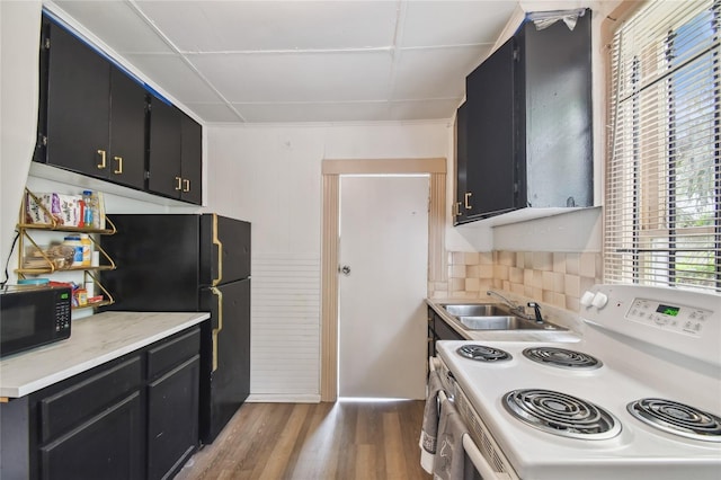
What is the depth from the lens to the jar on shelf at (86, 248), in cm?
176.3
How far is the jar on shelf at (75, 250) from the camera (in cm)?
170.7
